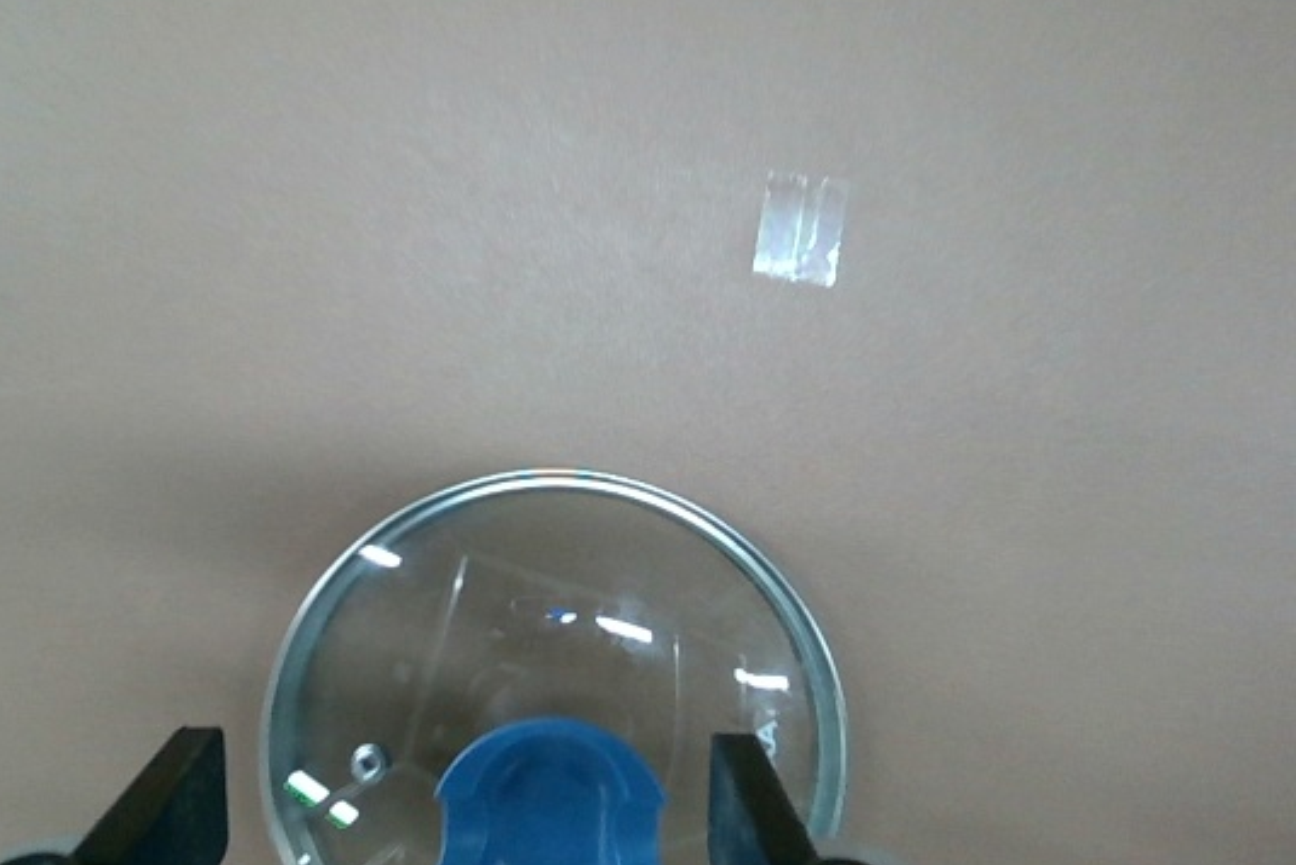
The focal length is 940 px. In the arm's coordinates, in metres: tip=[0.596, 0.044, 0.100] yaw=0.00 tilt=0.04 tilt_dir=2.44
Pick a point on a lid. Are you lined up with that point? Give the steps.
Lid: at (507, 679)
Spot straight below the gripper: (505, 593)
Error right in the image ≈ 0.000 m
Error up in the image ≈ -0.026 m
Image right, in the arm's axes = (cos(yaw), sin(yaw)) = (cos(0.00), sin(0.00)) = (1.000, 0.000)
Image up, in the arm's axes = (-sin(yaw), cos(yaw)) = (0.000, 1.000)
Move = error right * image right + error up * image up = 0.000 * (1.000, 0.000) + (-0.026) * (0.000, 1.000) = (0.000, -0.026) m
Goal = tip + move = (0.596, 0.044) + (0.000, -0.026) = (0.596, 0.018) m
Distance to move = sqrt(0.000^2 + (-0.026)^2) = 0.026 m
Lined up (within 0.02 m)? 0.026 >= 0.02, so no
